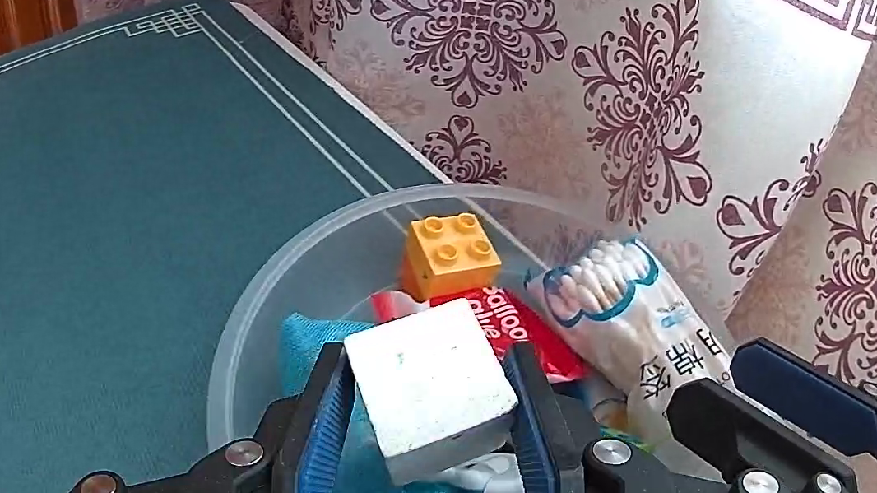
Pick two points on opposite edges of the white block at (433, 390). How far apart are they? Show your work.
True span ≈ 2.9 cm
Edge pixels: (368, 416), (500, 364)
Span in the image = √((500 - 368)² + (416 - 364)²) = 142 px
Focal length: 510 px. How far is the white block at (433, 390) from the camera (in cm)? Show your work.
Distance from the camera = focal length · true span / span in the image = 510 · 2.9 / 142 = 10.4 cm
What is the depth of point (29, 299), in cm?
19.6
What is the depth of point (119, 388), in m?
0.180
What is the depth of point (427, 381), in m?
0.100
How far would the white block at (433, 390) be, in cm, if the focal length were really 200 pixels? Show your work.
Distance from the camera = focal length · true span / span in the image = 200 · 2.9 / 142 = 4.1 cm
